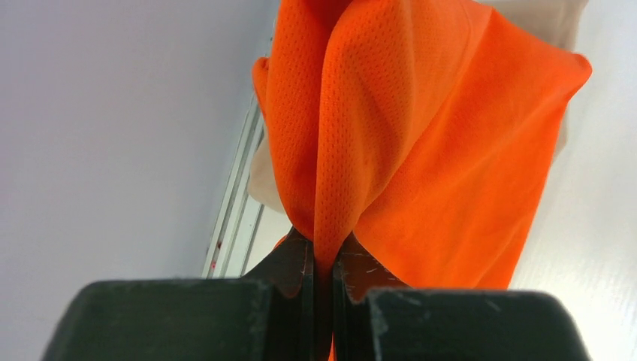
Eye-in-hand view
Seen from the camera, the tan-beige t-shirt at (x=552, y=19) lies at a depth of 24.1 cm.
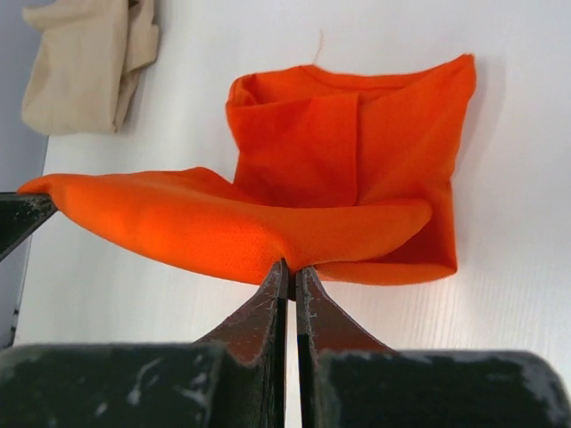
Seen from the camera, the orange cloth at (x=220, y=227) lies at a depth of 16.3 cm.
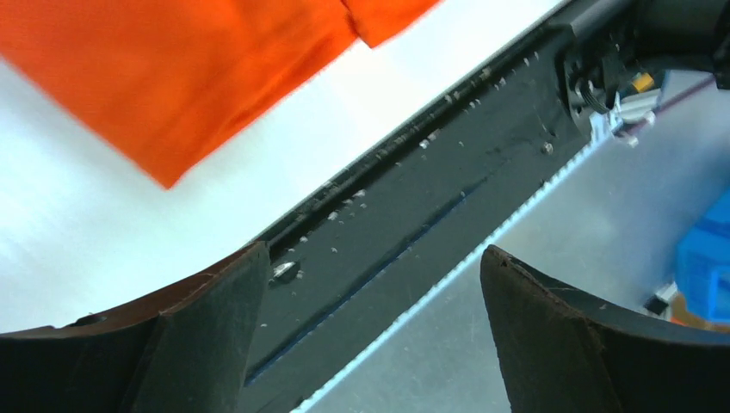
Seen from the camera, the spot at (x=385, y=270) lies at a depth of 27.3 cm.
